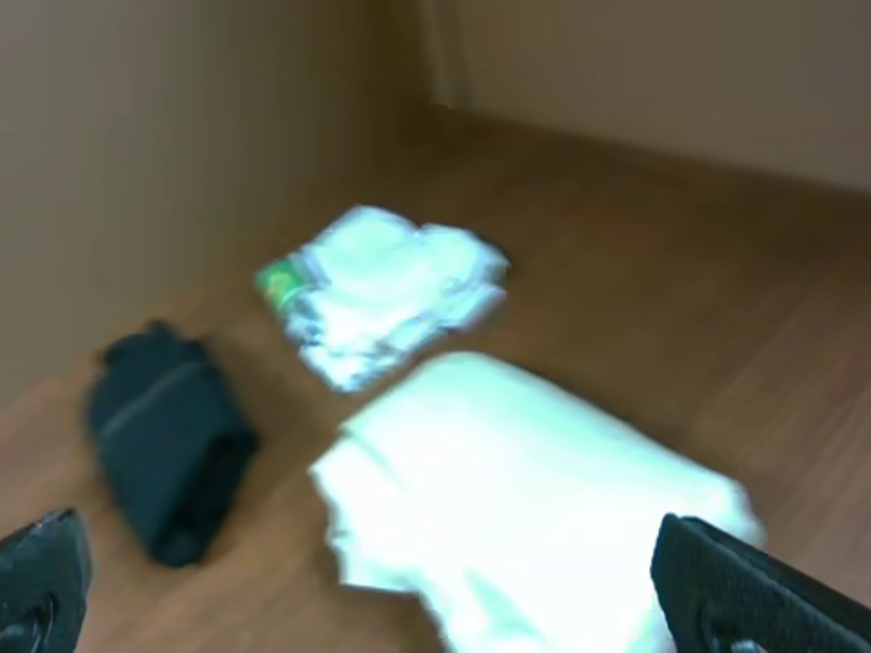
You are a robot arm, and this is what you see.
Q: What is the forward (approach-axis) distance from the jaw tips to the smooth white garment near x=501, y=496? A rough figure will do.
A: ~15 cm
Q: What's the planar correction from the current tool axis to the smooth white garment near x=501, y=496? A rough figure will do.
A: right: 6 cm / down: 12 cm
